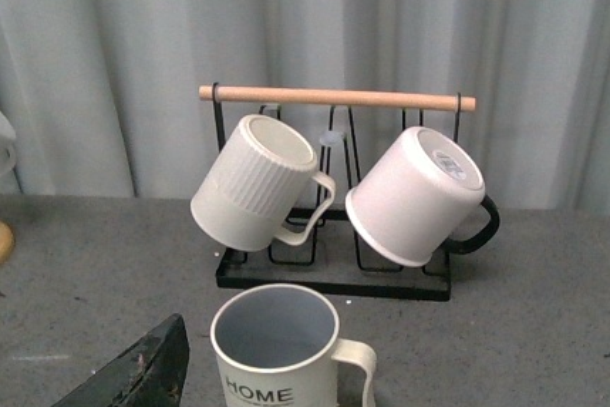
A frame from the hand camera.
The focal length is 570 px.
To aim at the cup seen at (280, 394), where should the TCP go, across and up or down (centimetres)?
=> left by 5.9 centimeters, then down by 20.7 centimeters
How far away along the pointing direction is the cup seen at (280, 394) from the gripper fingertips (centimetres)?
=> ~16.5 centimeters
